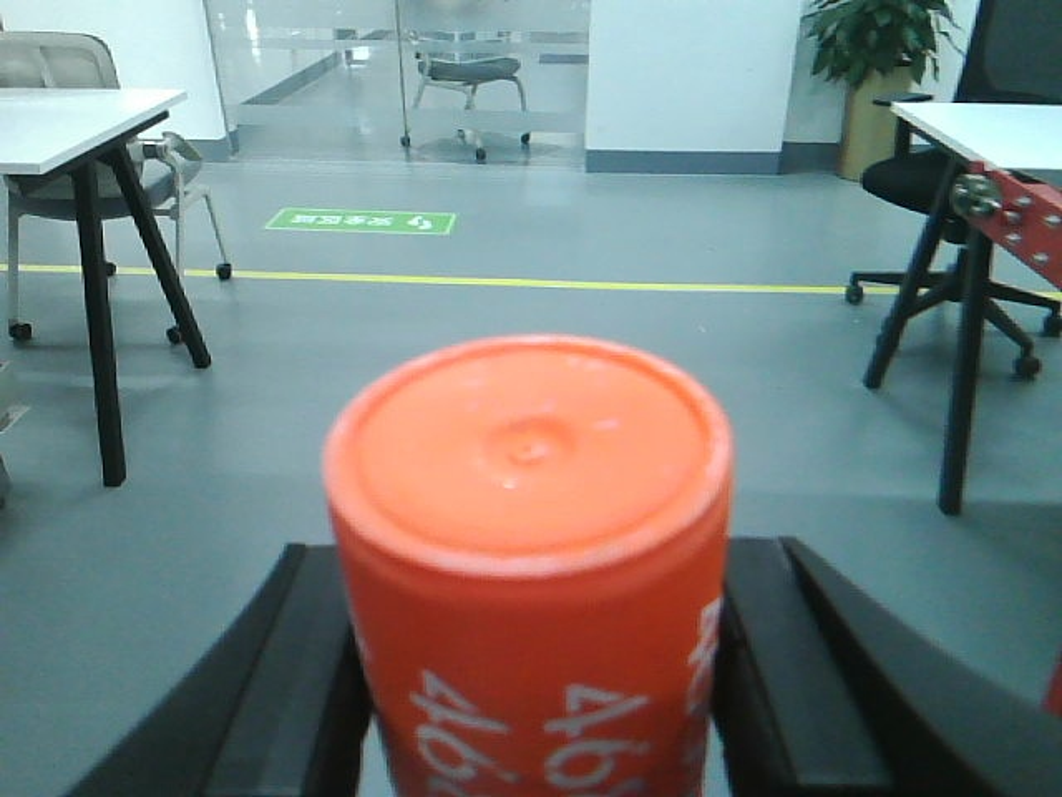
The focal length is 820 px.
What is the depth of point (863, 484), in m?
1.889
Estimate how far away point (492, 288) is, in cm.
285.9
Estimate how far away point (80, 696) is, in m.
1.353
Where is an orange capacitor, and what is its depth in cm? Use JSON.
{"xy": [526, 498], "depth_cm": 7.8}
